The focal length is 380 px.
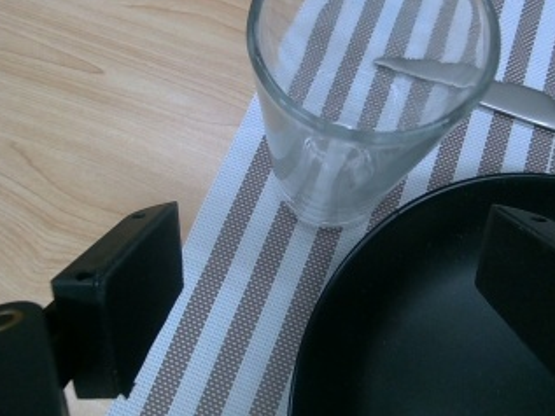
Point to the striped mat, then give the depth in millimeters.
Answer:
(245,305), 183 millimeters

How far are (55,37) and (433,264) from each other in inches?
9.74

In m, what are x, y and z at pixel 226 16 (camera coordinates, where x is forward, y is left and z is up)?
(0.228, 0.030, 0.115)

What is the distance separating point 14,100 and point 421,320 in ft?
0.807

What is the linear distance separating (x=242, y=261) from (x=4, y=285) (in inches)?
4.62

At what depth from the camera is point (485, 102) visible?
7.99 inches

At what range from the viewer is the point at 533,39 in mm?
215

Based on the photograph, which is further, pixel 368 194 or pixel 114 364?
pixel 368 194

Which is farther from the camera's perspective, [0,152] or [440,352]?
[0,152]

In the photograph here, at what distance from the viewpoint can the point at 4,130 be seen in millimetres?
214

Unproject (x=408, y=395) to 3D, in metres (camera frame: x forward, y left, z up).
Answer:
(0.164, -0.058, -0.083)

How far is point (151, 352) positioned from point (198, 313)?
0.028 metres

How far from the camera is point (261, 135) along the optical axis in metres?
0.206

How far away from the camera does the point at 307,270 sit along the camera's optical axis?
0.186 m

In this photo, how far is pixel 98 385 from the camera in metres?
0.071

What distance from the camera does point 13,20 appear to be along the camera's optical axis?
23.4 centimetres

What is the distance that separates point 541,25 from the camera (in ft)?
0.714
